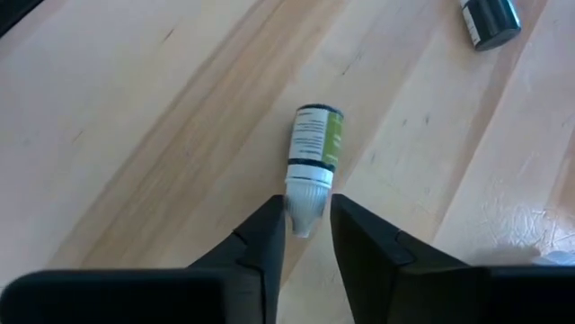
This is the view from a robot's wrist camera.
**Question:** aim check on the small green-labelled bottle at pixel (314,148), tolerance 0.043 metres
(Y/N)
**Answer:** Y

